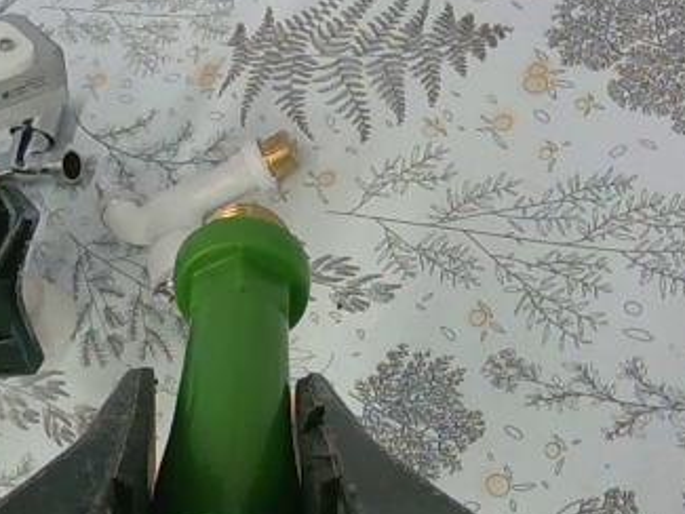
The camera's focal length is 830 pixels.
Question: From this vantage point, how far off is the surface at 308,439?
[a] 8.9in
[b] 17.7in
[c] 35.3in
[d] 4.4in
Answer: d

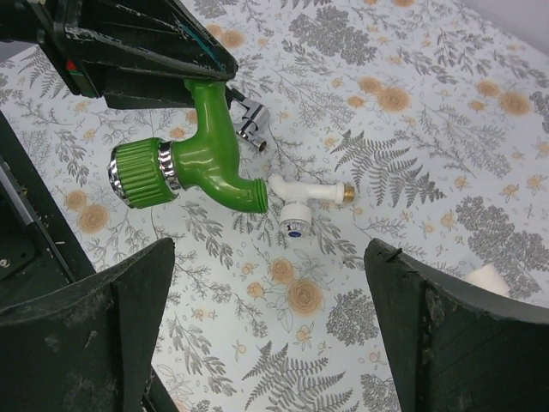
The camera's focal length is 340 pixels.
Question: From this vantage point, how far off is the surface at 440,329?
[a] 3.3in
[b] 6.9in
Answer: a

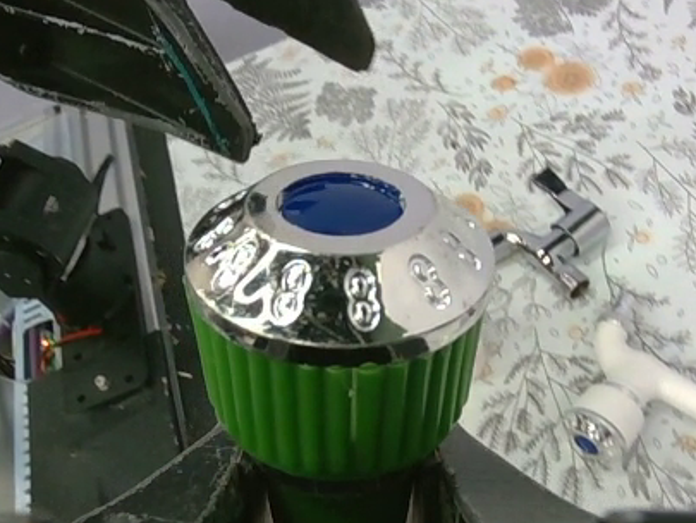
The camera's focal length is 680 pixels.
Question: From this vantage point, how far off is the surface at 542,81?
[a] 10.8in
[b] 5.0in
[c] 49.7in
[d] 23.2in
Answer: d

